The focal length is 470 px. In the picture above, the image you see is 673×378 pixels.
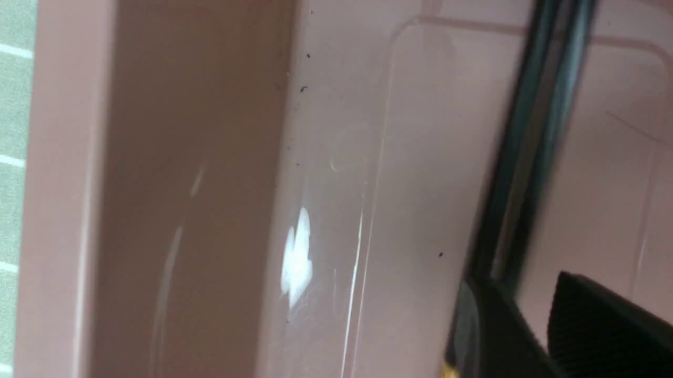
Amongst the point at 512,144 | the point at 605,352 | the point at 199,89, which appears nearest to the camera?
the point at 605,352

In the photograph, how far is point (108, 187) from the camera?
9.0 centimetres

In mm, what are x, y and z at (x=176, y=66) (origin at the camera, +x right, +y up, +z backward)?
(-36, 29, -107)

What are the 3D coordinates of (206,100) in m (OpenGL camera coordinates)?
(-0.034, 0.025, -0.123)

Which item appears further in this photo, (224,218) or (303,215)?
(303,215)

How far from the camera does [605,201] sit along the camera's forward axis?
6.86 inches

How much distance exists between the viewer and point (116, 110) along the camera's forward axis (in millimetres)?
89

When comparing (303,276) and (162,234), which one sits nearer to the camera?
(162,234)

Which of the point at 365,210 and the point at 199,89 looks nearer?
the point at 199,89

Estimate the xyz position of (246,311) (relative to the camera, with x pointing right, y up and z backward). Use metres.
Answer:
(-0.033, -0.042, -0.170)

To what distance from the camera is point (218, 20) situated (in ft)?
0.41

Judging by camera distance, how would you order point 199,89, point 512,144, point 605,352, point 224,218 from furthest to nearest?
point 512,144, point 224,218, point 199,89, point 605,352

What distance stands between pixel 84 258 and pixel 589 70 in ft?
0.56

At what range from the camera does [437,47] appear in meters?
0.17

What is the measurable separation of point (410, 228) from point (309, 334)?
0.185ft

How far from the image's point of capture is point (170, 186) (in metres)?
0.11

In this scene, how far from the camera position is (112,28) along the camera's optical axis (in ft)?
0.28

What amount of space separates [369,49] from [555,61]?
0.07m

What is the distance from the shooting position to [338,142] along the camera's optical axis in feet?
0.58

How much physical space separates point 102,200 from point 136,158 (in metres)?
0.01

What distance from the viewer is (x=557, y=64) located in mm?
171

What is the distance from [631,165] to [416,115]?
80mm

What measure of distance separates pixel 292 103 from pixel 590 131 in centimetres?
10.9
